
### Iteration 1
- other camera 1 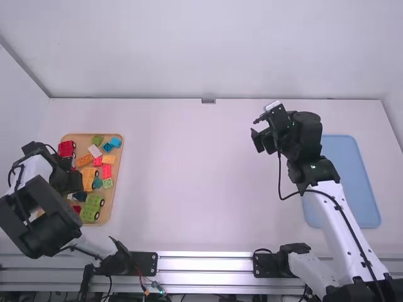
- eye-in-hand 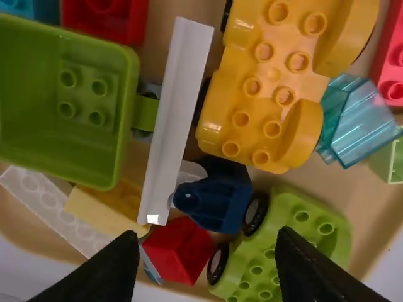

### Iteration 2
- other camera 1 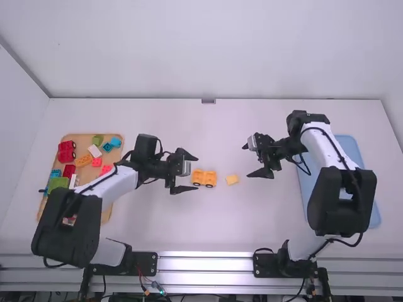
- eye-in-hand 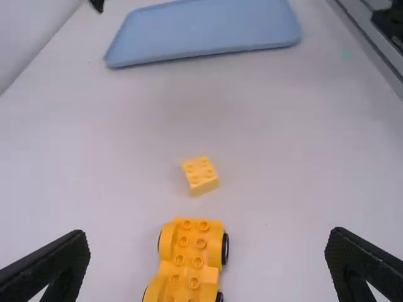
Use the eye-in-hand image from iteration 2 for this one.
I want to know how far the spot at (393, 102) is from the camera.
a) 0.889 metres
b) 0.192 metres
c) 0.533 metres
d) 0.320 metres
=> d
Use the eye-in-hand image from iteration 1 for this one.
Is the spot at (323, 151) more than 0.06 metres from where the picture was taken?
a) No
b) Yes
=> b
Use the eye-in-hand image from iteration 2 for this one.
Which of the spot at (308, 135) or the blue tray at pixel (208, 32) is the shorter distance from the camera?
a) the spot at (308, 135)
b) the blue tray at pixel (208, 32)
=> a
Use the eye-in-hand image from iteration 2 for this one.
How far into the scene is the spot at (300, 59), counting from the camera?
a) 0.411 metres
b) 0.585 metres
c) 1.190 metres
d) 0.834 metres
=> a
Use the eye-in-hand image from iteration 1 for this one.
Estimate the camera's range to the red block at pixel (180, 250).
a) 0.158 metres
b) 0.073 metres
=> a
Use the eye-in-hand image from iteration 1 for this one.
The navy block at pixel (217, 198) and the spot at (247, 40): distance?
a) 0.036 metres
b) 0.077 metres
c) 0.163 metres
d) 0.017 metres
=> b
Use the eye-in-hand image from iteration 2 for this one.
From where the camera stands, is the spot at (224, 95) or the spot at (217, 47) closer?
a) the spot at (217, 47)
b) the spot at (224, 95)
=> b
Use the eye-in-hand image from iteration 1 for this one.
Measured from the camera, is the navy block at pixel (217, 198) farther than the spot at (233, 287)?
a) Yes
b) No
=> b
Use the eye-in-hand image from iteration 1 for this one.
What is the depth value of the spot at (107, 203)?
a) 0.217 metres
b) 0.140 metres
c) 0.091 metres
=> b
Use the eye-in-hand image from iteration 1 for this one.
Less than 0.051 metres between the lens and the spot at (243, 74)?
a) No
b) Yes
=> a
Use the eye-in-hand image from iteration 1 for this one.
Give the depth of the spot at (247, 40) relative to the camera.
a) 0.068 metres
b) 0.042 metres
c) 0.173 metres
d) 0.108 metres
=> d
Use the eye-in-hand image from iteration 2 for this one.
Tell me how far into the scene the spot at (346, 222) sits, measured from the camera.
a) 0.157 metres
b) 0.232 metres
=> b
